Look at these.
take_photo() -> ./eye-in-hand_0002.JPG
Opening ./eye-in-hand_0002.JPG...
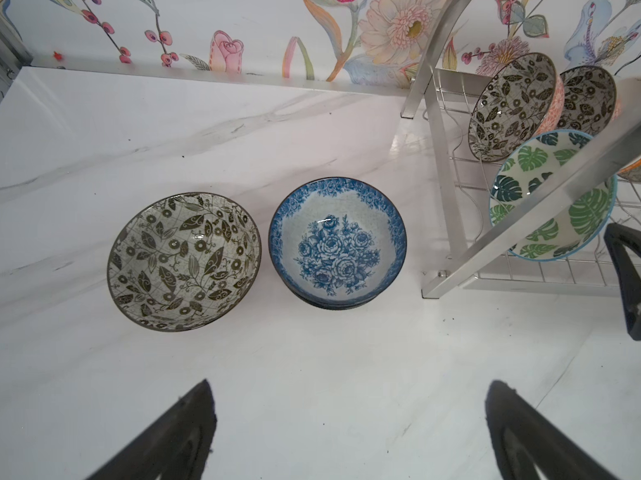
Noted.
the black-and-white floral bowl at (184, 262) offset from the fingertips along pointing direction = 6.7 inches
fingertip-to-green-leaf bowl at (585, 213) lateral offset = 8.4 inches right
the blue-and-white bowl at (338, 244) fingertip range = 7.7 inches
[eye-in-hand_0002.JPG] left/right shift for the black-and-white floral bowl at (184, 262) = 6.4 inches left
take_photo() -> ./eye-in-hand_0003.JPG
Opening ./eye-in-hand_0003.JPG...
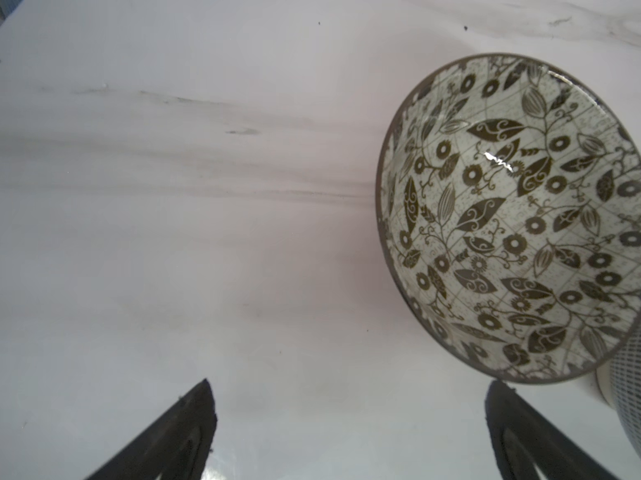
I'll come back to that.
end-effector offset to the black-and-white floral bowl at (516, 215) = 3.4 inches right, then 1.3 inches up, then 2.9 inches forward
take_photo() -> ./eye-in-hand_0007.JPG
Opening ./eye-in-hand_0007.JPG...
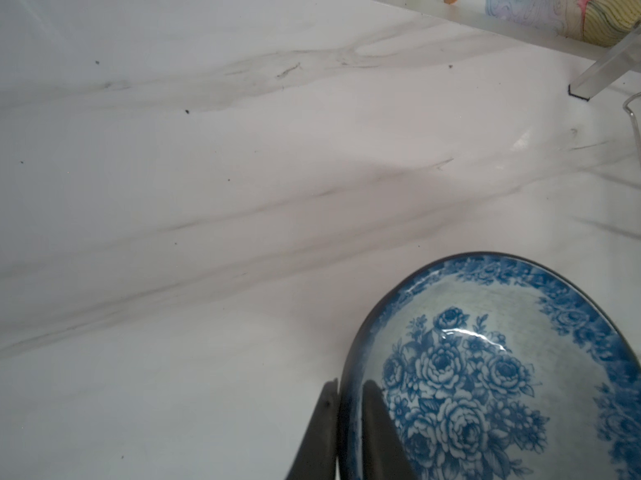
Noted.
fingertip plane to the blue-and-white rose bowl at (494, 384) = 1.2 inches
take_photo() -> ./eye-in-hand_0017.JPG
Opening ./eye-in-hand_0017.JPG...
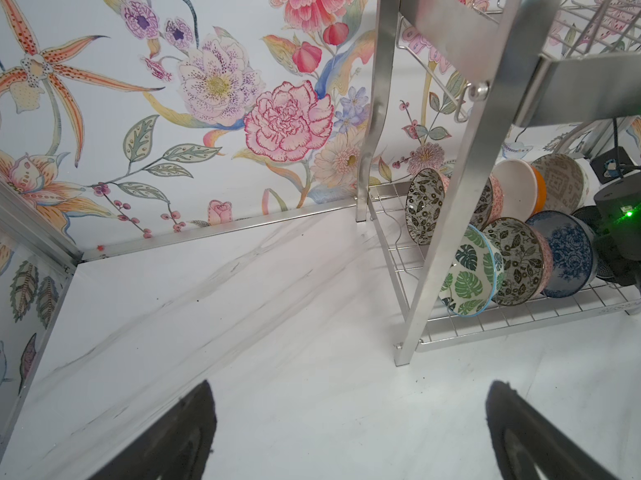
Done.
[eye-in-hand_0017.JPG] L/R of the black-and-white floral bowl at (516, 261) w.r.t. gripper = Right
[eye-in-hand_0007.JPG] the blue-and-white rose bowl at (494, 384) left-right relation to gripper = Right
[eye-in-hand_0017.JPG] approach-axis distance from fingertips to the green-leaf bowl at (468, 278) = 10.6 inches
